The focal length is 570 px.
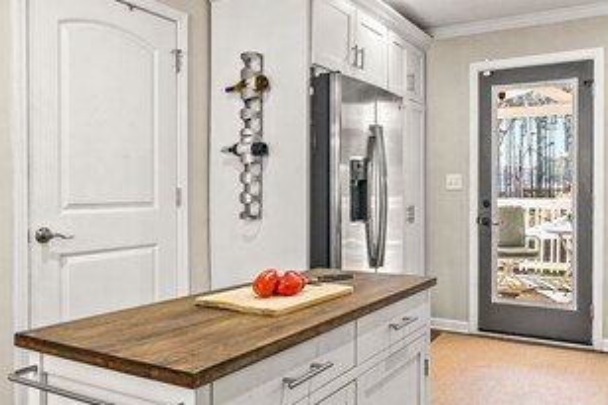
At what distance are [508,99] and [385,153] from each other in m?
1.33

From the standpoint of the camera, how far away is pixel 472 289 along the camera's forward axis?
437 cm

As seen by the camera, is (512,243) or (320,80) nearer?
(320,80)

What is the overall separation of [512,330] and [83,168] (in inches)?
126

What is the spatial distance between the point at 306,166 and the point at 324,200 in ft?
0.65

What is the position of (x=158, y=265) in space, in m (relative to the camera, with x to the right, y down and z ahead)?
(-0.75, 0.32, 3.06)

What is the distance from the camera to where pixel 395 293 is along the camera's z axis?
1580 mm

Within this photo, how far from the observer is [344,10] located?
3.31 meters

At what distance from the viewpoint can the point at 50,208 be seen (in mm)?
2536

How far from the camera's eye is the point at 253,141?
10.2 feet

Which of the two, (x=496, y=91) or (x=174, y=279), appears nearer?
(x=174, y=279)

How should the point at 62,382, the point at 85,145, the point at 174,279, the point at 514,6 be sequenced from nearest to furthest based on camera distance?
the point at 62,382 → the point at 85,145 → the point at 174,279 → the point at 514,6

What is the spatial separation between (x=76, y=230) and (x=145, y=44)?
1.00 meters

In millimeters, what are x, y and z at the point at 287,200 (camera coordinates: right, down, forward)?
(-78, -15, 3064)

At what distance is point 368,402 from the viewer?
147 cm

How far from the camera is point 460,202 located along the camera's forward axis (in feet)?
14.5

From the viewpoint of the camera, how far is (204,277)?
3.33 m

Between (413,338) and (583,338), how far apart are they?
285 cm

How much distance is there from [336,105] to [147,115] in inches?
38.2

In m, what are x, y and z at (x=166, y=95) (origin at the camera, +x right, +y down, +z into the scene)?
(-0.71, -0.57, 3.07)

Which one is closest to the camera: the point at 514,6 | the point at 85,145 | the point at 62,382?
the point at 62,382

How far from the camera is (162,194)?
3.07 meters
